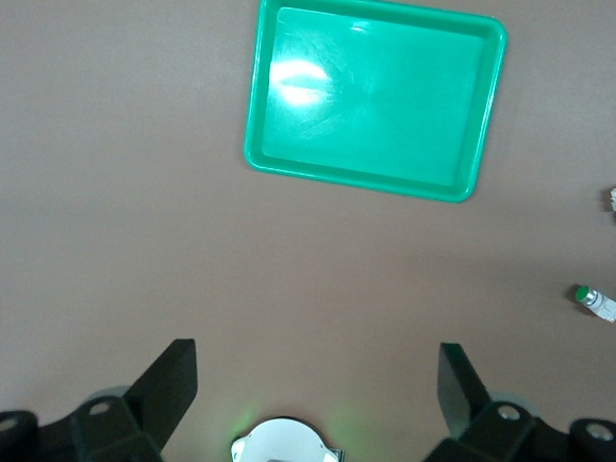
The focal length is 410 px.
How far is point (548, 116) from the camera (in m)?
0.587
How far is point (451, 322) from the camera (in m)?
0.661
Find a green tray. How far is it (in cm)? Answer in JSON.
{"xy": [372, 92], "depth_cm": 59.2}
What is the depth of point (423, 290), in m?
0.652
